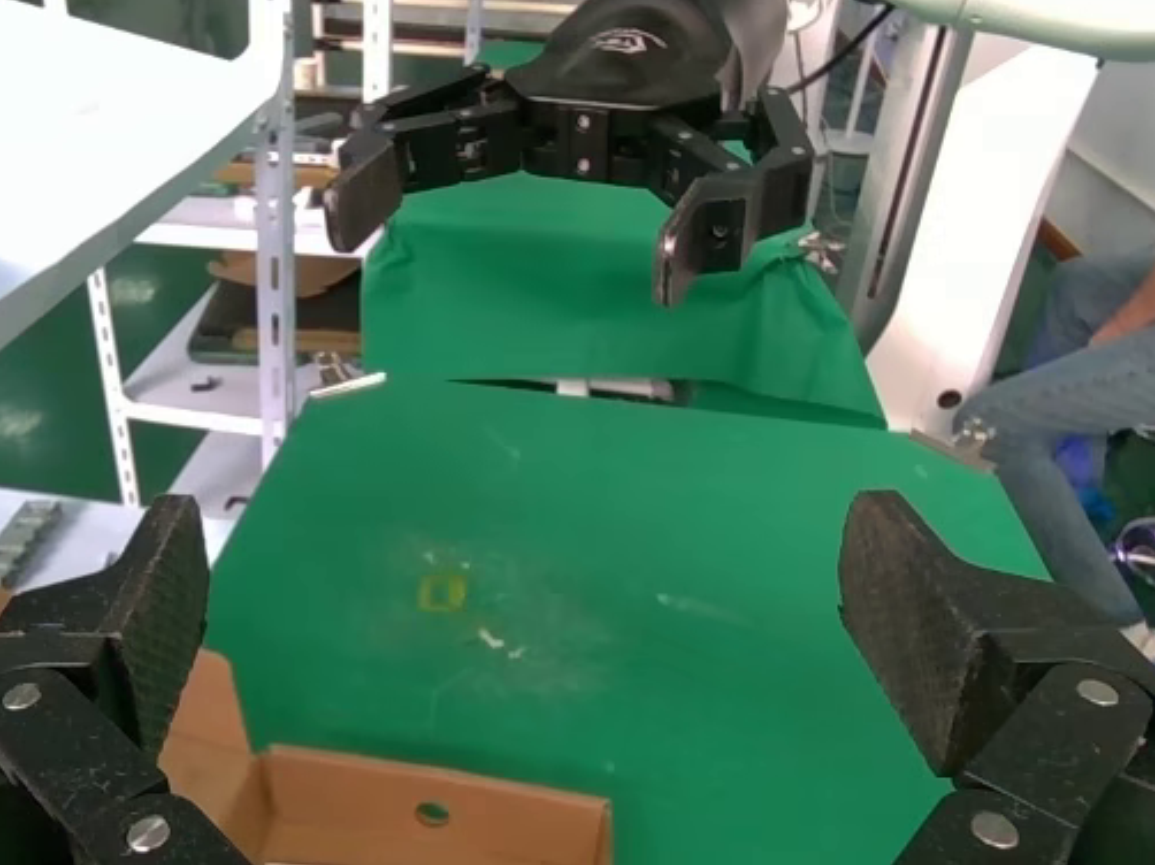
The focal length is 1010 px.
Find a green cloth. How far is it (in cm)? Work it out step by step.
Pixel: (507, 286)
Edges: (366, 266), (843, 314)
Size in the image = √((843 − 366)² + (314 − 266)²) = 479 px
Physical size ≈ 62.5 cm
Distance from the camera = focal length × physical size ÷ size in the image = 1010 × 62.5 ÷ 479 = 131.8 cm
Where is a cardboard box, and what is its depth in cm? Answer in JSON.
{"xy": [316, 808], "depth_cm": 51.0}
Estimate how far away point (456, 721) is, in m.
0.586
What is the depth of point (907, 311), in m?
1.860
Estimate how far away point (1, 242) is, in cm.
46.2
